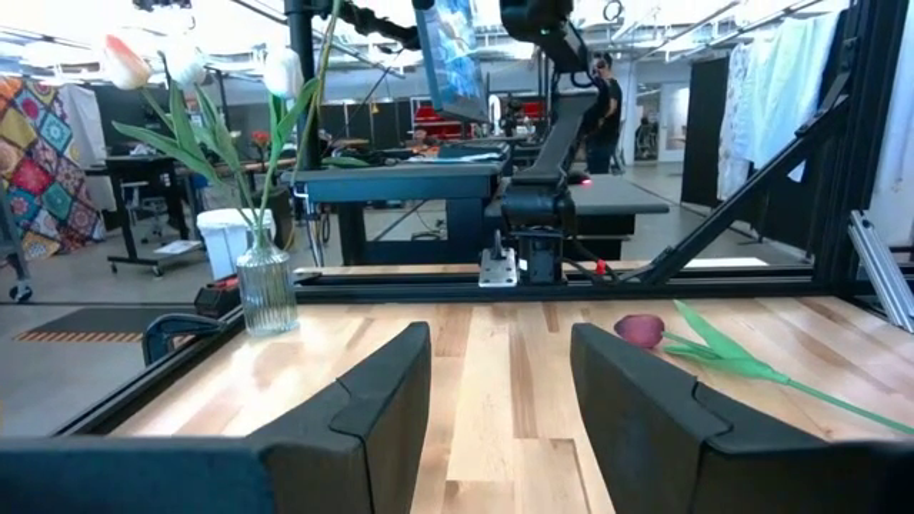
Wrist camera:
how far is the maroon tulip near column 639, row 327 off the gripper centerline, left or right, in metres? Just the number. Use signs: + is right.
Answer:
+0.166
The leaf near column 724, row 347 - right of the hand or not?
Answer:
Yes.
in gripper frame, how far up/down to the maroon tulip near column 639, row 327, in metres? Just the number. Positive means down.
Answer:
+0.164
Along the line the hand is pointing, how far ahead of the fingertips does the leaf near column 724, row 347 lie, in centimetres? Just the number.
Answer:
26.3
